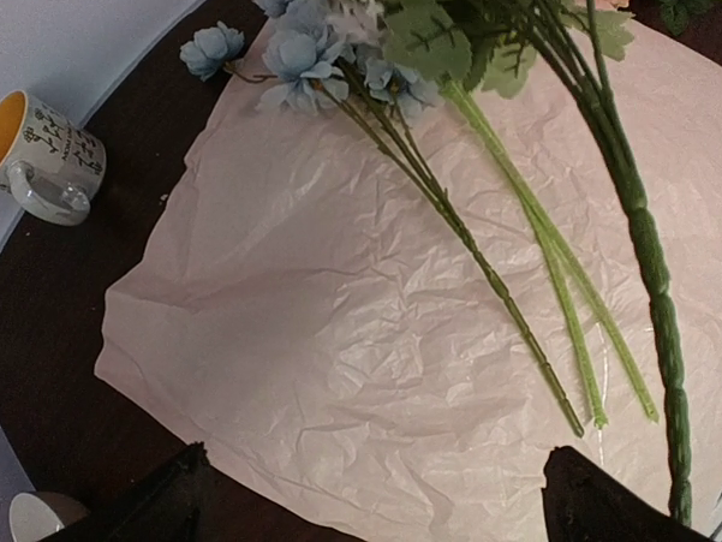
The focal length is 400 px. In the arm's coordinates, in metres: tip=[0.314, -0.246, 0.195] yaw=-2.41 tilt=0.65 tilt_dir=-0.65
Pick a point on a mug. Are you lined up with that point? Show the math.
Mug: at (37, 156)
Going straight down, the gripper lands at: (414, 399)
Gap right in the picture ≈ -0.298 m
Gap up in the picture ≈ 0.171 m
Picture right, in the arm's axes = (cos(yaw), sin(yaw)) = (cos(-2.41), sin(-2.41)) = (-0.744, -0.668)
Picture up, in the arm's axes = (-sin(yaw), cos(yaw)) = (0.668, -0.744)
Move = gap right × picture right + gap up × picture up = -0.298 × (-0.744, -0.668) + 0.171 × (0.668, -0.744) = (0.336, 0.072) m
Goal = tip + move = (0.314, -0.246) + (0.336, 0.072) = (0.650, -0.174) m
Length of the move = √(0.336² + 0.072²) = 0.344 m
Lined up (within 0.02 m)? 0.344 ≥ 0.02, so no
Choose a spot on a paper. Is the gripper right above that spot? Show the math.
Paper: at (305, 325)
Going straight down, the gripper lands at: (414, 399)
Gap right in the picture ≈ -0.076 m
Gap up in the picture ≈ 0.051 m
Picture right, in the arm's axes = (cos(yaw), sin(yaw)) = (cos(-2.41), sin(-2.41)) = (-0.744, -0.668)
Picture up, in the arm's axes = (-sin(yaw), cos(yaw)) = (0.668, -0.744)
Move = gap right × picture right + gap up × picture up = -0.076 × (-0.744, -0.668) + 0.051 × (0.668, -0.744) = (0.091, 0.013) m
Goal = tip + move = (0.314, -0.246) + (0.091, 0.013) = (0.405, -0.233) m
Length of the move = √(0.091² + 0.013²) = 0.092 m
Lined up (within 0.02 m)? 0.092 ≥ 0.02, so no
